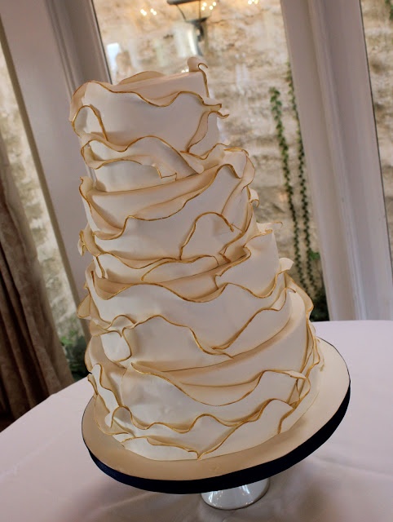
Check the length of the wedding cake @ [184, 276].
A: 52.4 inches
B: 18.8 inches
C: 31.4 inches
Answer:
B
Is the wedding cake @ [184, 276]'s width bigger than 20 inches?
A: No
B: Yes
Answer:
A
Let me know the depth of the cake stand.
A: 42.9 inches
B: 80.7 inches
Answer:
A
How long does the cake top tier measure from end to end?
A: 7.3 inches
B: 10.6 inches
Answer:
A
What distance separates the wedding cake @ [184, 276] from the camera?
A: 10.6 inches
B: 27.5 inches
C: 17.1 inches
D: 44.3 inches
Answer:
D
